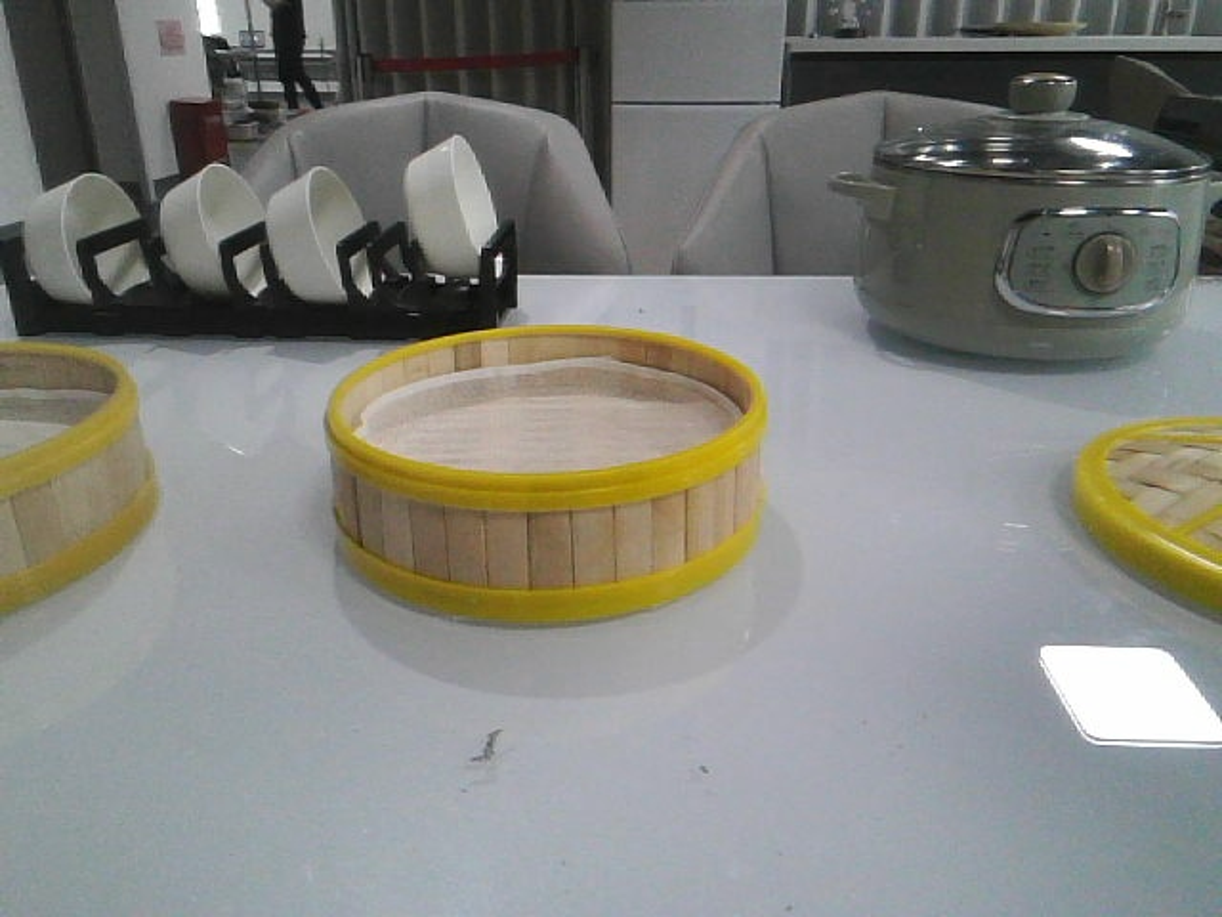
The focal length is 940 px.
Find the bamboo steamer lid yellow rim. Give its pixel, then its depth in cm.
(1104, 512), 45.5 cm
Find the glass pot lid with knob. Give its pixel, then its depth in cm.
(1045, 132), 70.1 cm
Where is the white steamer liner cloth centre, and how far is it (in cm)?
(514, 417), 54.3 cm
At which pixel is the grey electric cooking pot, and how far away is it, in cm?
(1039, 232), 63.1 cm
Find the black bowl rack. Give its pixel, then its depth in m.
(121, 277), 0.852 m
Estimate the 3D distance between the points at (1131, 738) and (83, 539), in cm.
44.6
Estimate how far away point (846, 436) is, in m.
0.592
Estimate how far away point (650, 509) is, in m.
0.394
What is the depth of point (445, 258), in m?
0.742
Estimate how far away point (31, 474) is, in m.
0.404
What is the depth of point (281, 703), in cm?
36.1
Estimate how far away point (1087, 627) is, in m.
0.401
